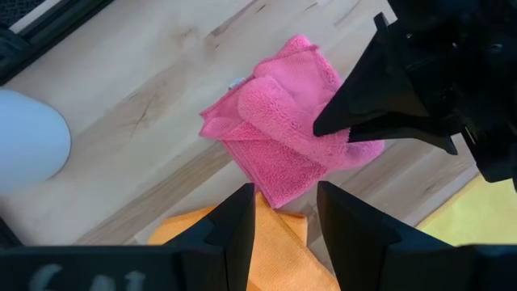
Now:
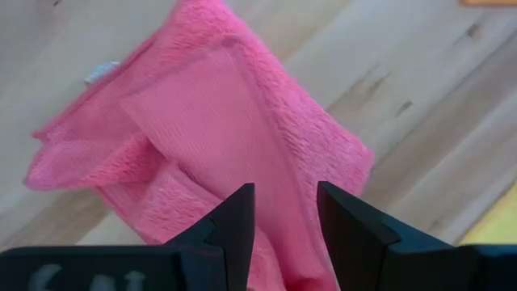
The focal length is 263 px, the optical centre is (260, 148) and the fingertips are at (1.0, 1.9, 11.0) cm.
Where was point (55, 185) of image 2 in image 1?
[214, 135]
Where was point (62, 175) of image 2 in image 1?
[216, 132]
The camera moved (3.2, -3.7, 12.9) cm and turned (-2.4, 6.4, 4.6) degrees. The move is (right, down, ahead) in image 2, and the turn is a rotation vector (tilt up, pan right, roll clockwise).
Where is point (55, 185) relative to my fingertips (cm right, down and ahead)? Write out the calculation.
Same point in image 1: (214, 135)
Lens distortion: small
Without the rotation = (214, 135) rotated by (2.4, -6.4, -4.6) degrees = (181, 128)
Parallax in x = 181 − 55 = 126 px
Pixels from centre = 181 − 260 = -79 px
Depth = (focal length × move right − pixels from centre × move ahead) / parallax = (263 × 3.2 − (-79) × 12.9) / 126 = (841.6 − (-1019.1)) / 126 = 1860.7 / 126 = 14.8 cm
Right of the camera ≈ -11.8 cm
Down from the camera ≈ 2.1 cm
From the fingertips = (right, down, depth) − fingertips = (-11.8, 2.1, 14.8) − (1.0, 1.9, 11.0) = (-12.8, 0.2, 3.8) cm
Would the fingertips close on that exact spot? no
